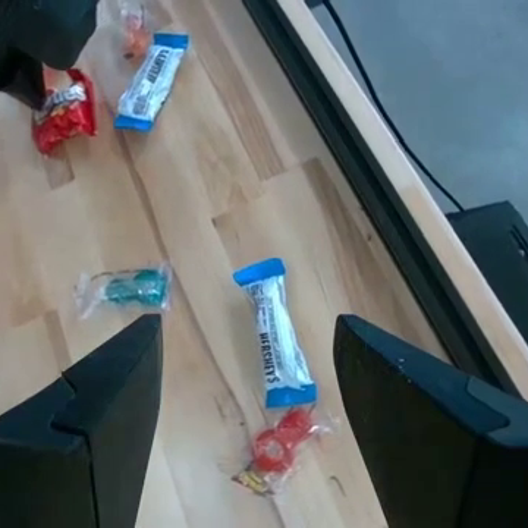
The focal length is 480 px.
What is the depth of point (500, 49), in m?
1.202
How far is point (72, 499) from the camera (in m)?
0.056
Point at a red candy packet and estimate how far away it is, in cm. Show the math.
Pixel: (63, 119)
Opposite edges: (36, 112), (94, 109)
Size in pixels = √((94 − 36)² + (112 − 109)²) = 58 px
True size ≈ 4.9 cm
Distance from the camera = focal length × true size ÷ size in pixels = 480 × 4.9 ÷ 58 = 40.6 cm
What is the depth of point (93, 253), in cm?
35.9
